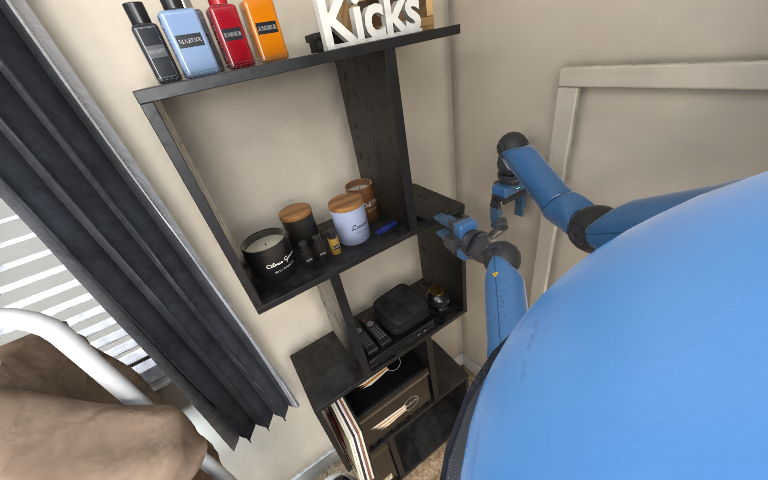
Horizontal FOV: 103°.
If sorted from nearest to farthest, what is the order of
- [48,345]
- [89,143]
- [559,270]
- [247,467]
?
1. [48,345]
2. [89,143]
3. [559,270]
4. [247,467]

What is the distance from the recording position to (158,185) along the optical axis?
2.254ft

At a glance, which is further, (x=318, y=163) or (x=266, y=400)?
(x=266, y=400)

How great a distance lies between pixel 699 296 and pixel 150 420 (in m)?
0.646

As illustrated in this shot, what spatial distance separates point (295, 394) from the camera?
1179 millimetres

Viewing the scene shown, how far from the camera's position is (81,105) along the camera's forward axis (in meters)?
0.503

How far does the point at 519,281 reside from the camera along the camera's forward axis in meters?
0.562

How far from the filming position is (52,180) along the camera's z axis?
54.1 centimetres

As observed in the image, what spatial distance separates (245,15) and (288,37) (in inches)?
9.70

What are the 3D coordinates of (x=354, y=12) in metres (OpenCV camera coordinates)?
(-0.052, -0.402, 0.539)

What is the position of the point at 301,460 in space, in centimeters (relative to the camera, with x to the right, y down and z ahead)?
(-36.8, 98.3, 136.2)

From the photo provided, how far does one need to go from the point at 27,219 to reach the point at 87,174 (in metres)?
0.135

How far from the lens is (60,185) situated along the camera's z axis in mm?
533

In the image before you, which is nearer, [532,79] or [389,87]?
[389,87]

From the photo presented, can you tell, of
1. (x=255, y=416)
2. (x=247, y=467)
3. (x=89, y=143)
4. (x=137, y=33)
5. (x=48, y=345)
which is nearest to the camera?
(x=137, y=33)

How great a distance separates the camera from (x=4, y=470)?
1.110 ft

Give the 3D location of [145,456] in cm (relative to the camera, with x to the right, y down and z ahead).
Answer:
(-33.1, 30.1, 42.4)

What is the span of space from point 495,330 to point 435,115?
754 mm

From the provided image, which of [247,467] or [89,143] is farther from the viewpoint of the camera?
[247,467]

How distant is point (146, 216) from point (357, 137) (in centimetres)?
52.3

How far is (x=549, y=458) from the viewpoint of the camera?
1.16 inches

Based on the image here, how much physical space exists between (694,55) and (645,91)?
8.1cm

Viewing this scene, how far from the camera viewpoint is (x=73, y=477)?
36.6cm
